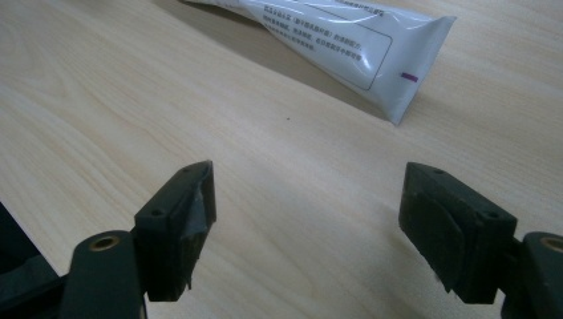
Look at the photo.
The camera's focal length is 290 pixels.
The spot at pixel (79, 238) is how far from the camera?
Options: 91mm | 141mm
141mm
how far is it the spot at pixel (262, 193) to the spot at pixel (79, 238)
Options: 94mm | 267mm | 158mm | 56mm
94mm
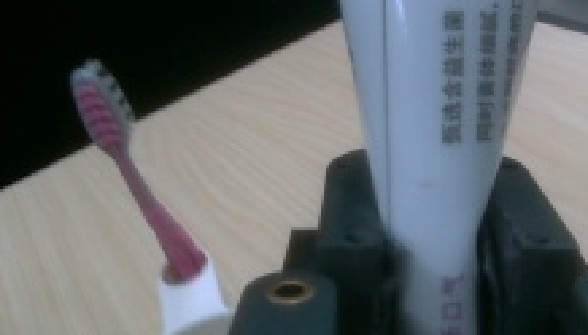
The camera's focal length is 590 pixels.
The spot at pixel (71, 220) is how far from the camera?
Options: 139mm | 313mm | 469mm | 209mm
469mm
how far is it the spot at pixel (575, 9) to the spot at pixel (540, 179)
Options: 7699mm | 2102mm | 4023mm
2102mm
